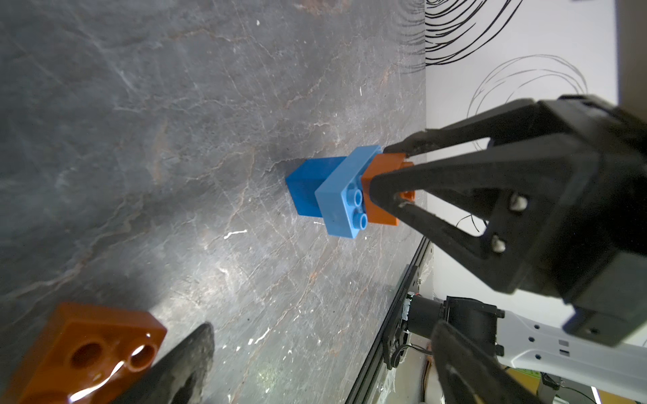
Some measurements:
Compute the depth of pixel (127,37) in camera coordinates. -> Roughly 9.2 cm
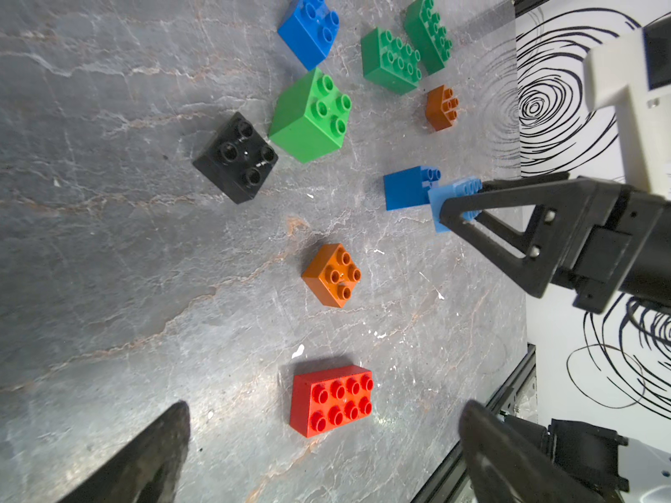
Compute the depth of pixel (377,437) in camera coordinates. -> Roughly 25.7 cm
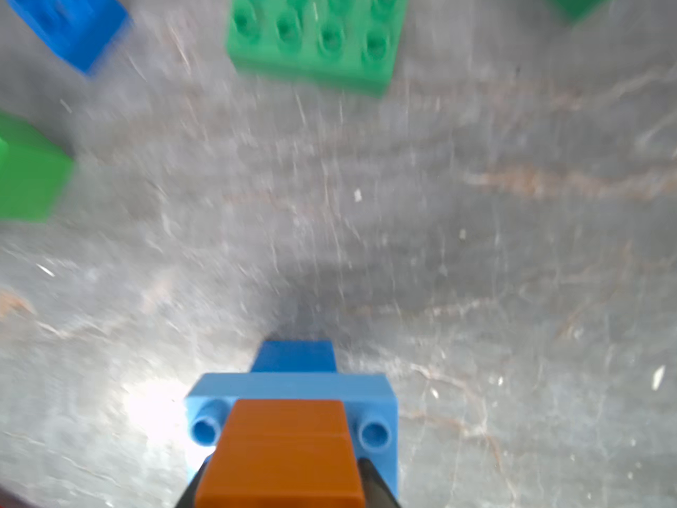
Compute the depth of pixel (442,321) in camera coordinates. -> Roughly 16.2 cm
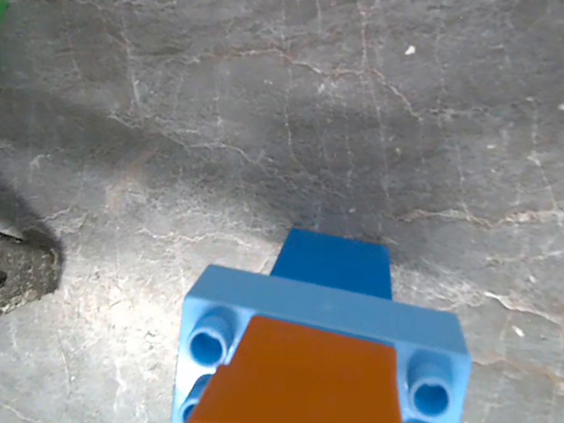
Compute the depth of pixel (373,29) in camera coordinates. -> Roughly 15.9 cm
